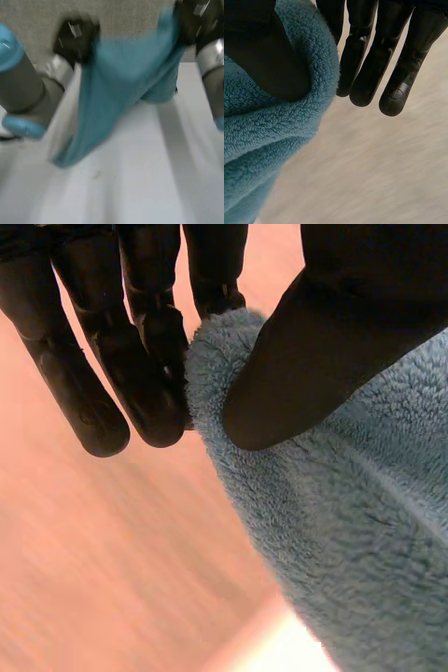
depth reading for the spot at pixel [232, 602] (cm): 62.7
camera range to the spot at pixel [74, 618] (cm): 52.3
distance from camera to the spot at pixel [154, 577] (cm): 58.2
